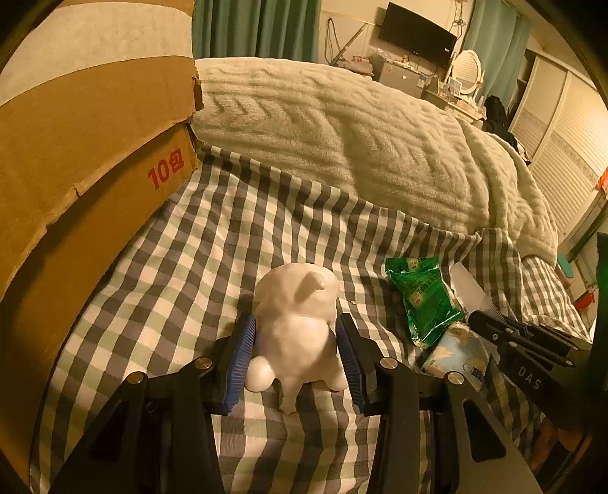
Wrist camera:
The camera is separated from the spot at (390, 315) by 18.5 centimeters.
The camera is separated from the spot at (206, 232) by 15.6 centimeters.
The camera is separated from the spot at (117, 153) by 6.3 centimeters.
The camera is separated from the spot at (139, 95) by 6.1 centimeters.
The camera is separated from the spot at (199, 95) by 10.2 centimeters.
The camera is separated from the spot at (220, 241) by 15.9 centimeters.
